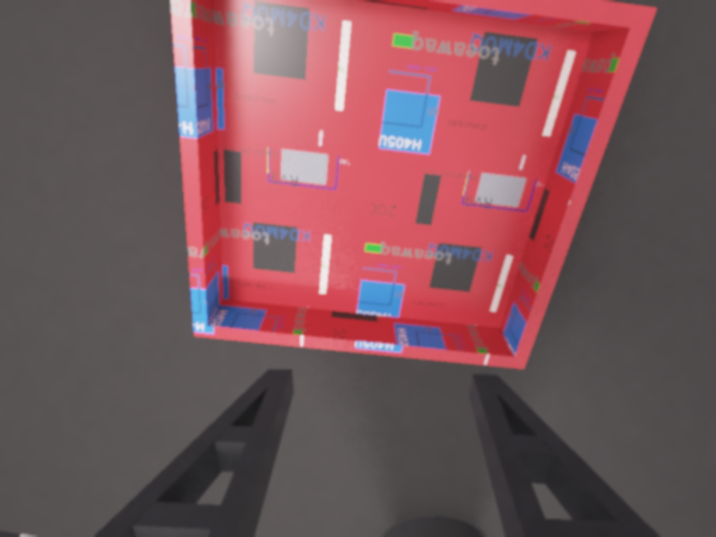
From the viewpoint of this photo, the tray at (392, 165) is 208 mm away.
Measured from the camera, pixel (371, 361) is 266 mm away.
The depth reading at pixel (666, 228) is 225 mm.
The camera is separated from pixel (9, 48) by 190 mm.
